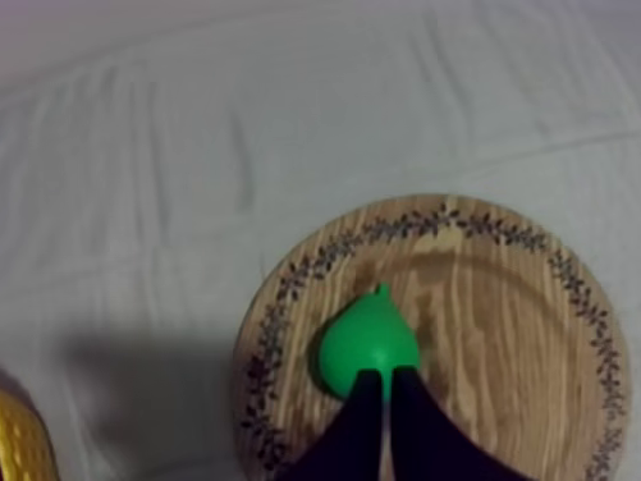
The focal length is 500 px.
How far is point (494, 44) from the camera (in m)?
0.518
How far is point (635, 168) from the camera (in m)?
0.473
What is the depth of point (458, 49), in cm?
51.5
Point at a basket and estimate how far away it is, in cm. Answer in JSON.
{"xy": [5, 440], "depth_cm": 22.9}
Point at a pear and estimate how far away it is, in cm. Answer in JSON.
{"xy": [364, 340], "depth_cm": 35.0}
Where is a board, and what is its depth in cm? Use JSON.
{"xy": [523, 347], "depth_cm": 39.8}
